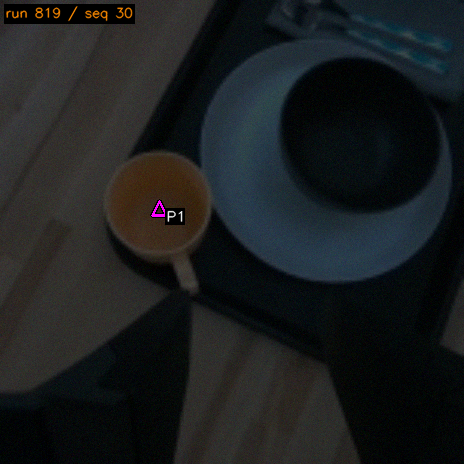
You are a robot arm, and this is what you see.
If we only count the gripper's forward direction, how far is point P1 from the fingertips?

Roughly 295 mm

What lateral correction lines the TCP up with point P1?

Left 71 mm

